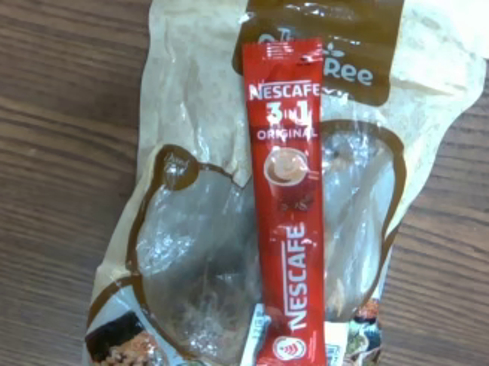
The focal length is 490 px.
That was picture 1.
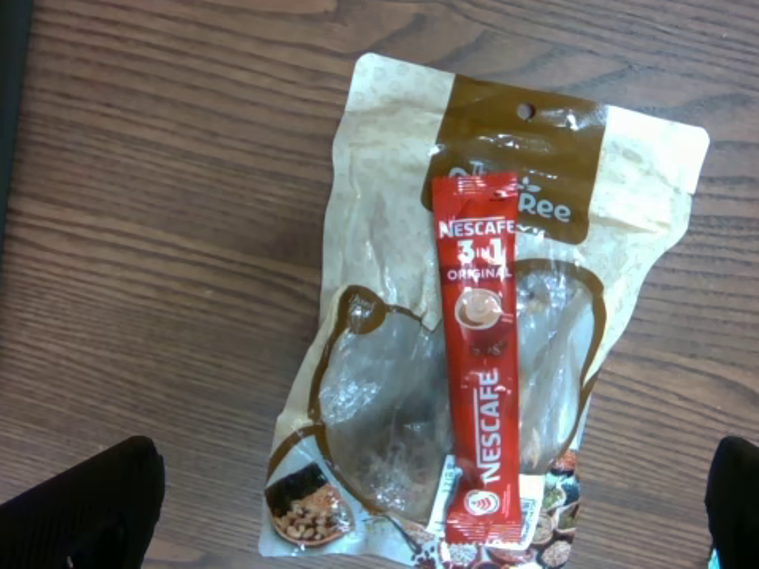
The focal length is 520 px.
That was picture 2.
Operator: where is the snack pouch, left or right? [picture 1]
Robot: Right.
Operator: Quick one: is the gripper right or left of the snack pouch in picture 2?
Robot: Left.
